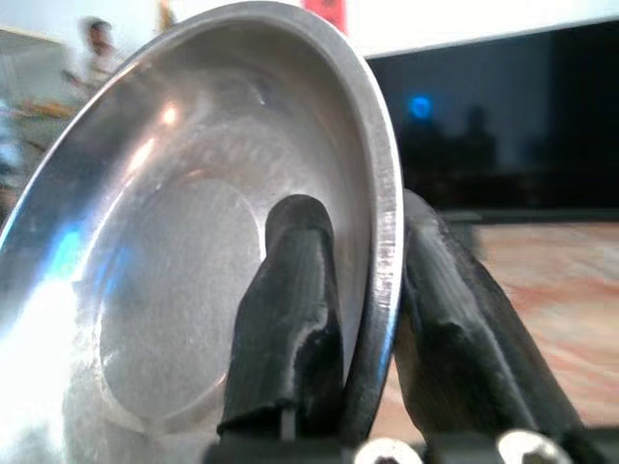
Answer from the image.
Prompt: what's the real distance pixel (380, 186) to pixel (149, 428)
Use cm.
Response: 11.6 centimeters

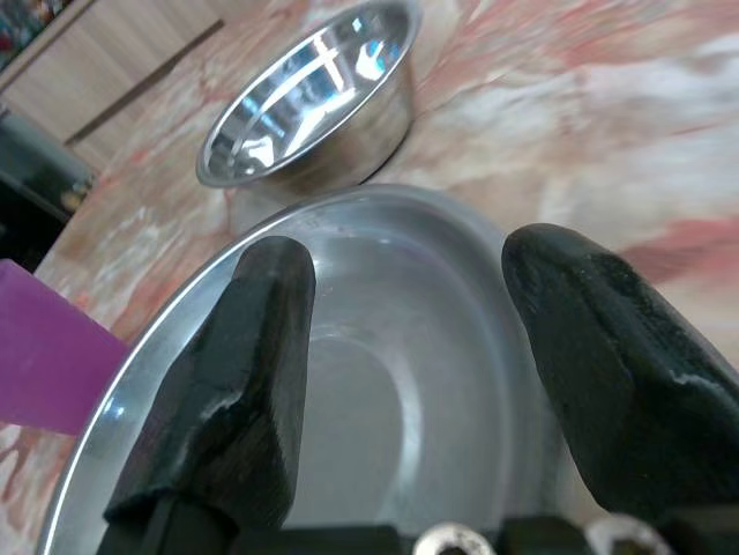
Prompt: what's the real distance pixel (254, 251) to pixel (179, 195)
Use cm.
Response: 35.2 centimeters

